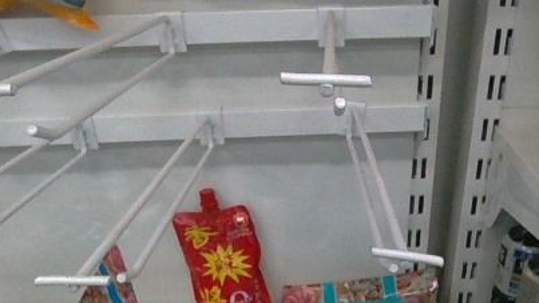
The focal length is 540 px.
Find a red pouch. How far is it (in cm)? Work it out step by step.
Location: (220, 244)
Edge pixels: (189, 265), (259, 245)
Apparent size = sqrt((259 - 189)^2 + (265 - 245)^2) = 73 px
True size ≈ 8.8 cm
Depth = focal length * true size / apparent size = 540 * 8.8 / 73 = 65.1 cm
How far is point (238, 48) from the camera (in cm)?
53.1
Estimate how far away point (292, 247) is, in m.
0.67
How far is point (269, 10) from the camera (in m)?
0.51
